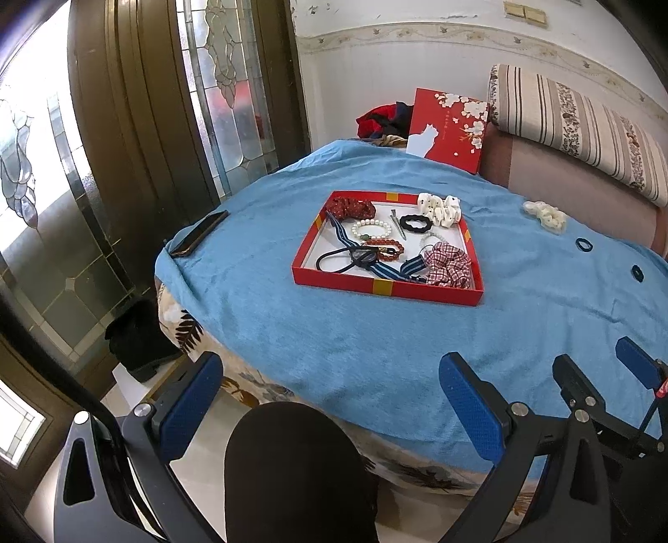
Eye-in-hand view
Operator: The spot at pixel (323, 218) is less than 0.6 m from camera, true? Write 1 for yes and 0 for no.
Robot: 1
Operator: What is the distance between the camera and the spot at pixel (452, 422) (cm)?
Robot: Depth: 21.4 cm.
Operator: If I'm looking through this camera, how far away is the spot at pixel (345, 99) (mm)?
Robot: The depth is 1014 mm.
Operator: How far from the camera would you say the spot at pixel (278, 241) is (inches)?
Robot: Roughly 17.5 in.
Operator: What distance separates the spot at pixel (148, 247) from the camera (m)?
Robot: That's 0.732 m.
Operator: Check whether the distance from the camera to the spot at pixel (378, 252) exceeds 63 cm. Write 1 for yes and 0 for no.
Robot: 0
